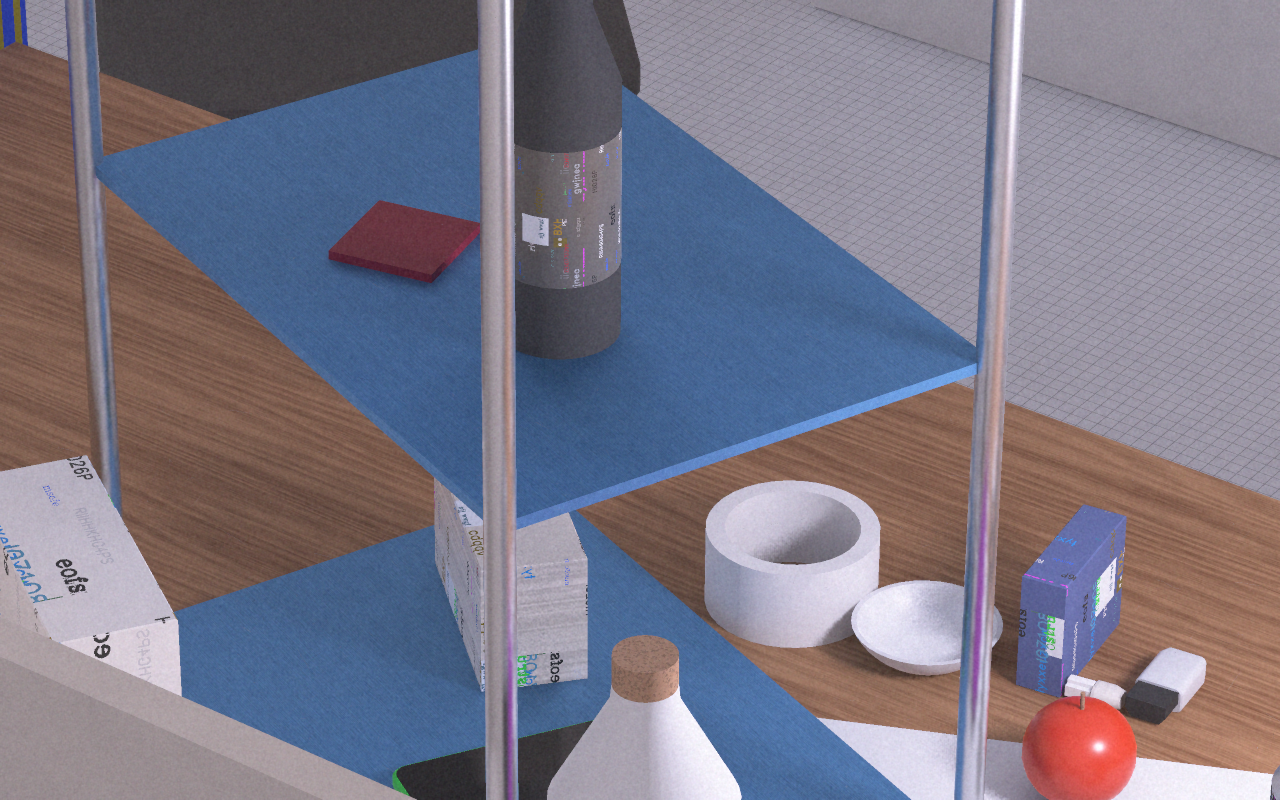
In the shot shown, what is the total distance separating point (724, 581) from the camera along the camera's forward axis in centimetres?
280.9

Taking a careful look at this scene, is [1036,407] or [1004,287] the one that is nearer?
[1004,287]

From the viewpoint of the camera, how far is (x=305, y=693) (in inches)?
108.53

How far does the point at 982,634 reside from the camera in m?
2.563

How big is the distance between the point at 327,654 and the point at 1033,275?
81.70 inches

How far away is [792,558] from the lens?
2.882 meters

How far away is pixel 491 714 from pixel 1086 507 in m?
0.515

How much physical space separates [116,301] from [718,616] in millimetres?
508

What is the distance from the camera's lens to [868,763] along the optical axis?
2.705 metres

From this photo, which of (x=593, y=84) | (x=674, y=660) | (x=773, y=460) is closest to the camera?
(x=674, y=660)

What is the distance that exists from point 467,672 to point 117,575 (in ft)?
1.030

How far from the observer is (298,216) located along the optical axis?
260.2cm

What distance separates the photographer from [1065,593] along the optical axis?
2733mm

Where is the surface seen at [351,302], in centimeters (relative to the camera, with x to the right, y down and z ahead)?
(-14.4, -4.9, 252.8)

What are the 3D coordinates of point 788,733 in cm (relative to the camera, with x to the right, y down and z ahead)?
(8.0, 17.9, 272.8)

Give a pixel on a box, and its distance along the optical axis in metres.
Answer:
[1070, 600], 2.743 metres

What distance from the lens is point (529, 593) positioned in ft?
8.962

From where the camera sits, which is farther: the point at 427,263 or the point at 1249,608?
the point at 1249,608
